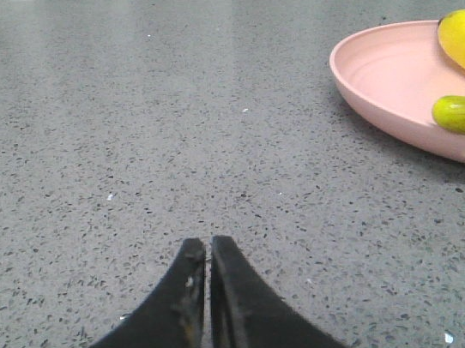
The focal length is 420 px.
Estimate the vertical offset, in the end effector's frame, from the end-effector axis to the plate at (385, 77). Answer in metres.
For the arm to point straight at the plate at (385, 77), its up/down shift in the tool frame is 0.024 metres up.

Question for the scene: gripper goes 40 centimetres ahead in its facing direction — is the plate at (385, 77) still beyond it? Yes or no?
No

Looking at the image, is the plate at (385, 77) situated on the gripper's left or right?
I'd say right.

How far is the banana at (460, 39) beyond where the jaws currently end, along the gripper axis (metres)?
Roughly 0.221 metres.

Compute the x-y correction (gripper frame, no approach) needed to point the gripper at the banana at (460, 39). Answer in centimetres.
The gripper should go 18.8 centimetres to the right and 5.1 centimetres up.

